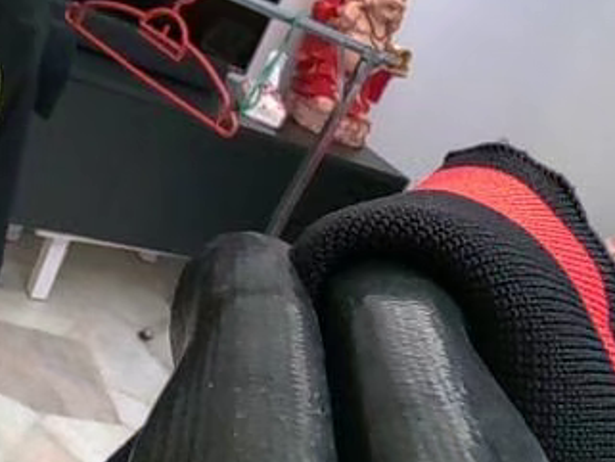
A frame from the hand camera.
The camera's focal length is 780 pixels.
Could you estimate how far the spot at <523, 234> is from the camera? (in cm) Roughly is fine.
9cm

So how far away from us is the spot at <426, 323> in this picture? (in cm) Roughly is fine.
7cm

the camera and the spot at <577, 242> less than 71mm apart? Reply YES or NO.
NO

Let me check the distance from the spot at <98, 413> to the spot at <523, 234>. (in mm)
1453mm

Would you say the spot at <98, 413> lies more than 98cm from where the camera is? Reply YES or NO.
YES

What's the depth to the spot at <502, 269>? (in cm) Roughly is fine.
8cm

